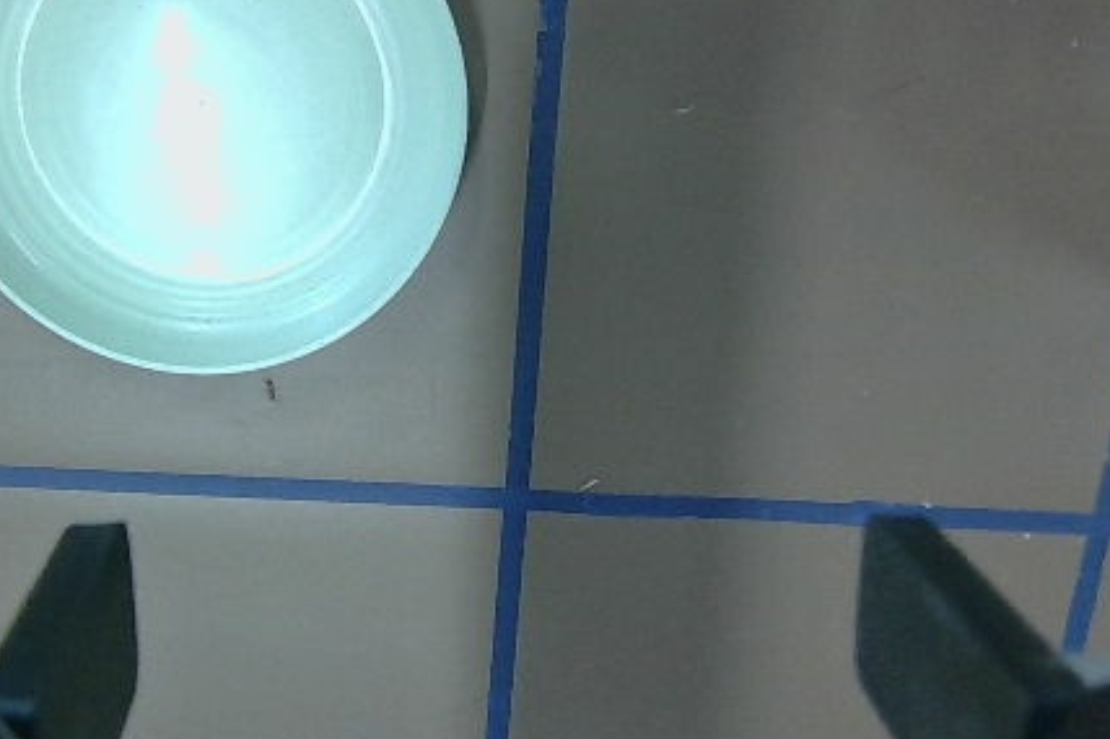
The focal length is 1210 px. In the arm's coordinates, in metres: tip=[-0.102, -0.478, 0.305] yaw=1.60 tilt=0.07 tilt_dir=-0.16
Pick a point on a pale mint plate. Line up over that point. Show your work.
Pale mint plate: at (193, 84)
Spot straight below the gripper: (466, 146)
Error right in the image ≈ -0.100 m
Error up in the image ≈ 0.022 m
Image right, in the arm's axes = (cos(yaw), sin(yaw)) = (cos(1.60), sin(1.60)) = (-0.029, 1.000)
Image up, in the arm's axes = (-sin(yaw), cos(yaw)) = (-1.000, -0.029)
Move = error right × image right + error up × image up = -0.100 × (-0.029, 1.000) + 0.022 × (-1.000, -0.029) = (-0.019, -0.101) m
Goal = tip + move = (-0.102, -0.478) + (-0.019, -0.101) = (-0.121, -0.579) m
Distance to move = √((-0.019)² + (-0.101)²) = 0.103 m
Lined up before the move (within 0.02 m)? 0.103 ≥ 0.02, so no
